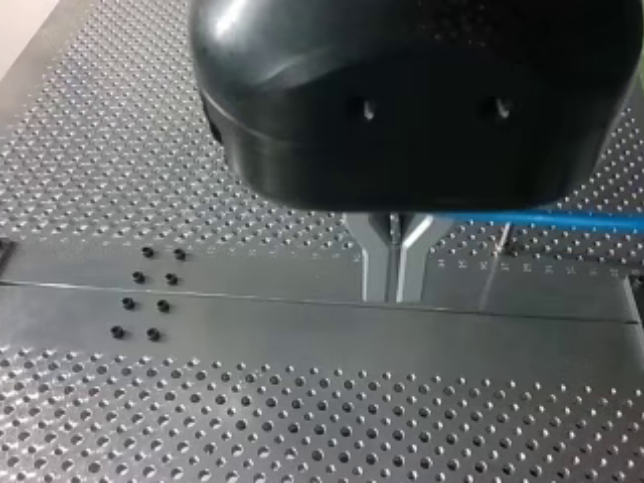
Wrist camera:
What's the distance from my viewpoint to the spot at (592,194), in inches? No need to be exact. approx. 25 inches
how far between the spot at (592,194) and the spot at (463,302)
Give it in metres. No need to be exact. approx. 0.21 metres
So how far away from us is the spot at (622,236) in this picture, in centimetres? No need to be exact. approx. 59 centimetres
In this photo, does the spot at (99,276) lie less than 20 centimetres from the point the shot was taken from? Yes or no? no
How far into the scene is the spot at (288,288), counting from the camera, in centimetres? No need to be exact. approx. 55 centimetres
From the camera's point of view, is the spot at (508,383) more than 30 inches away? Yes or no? no
